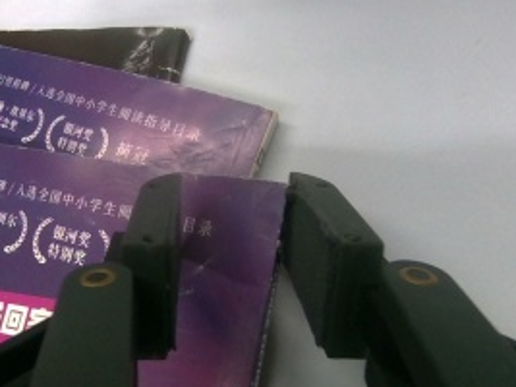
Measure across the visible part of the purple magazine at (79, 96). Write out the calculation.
True span ≈ 3.3 cm
Endpoints: (68, 151), (87, 64)
Span in pixels = √((87 − 68)² + (151 − 64)²) = 89 px
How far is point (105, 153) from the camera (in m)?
0.137
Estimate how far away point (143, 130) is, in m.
0.133
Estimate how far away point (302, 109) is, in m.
0.125
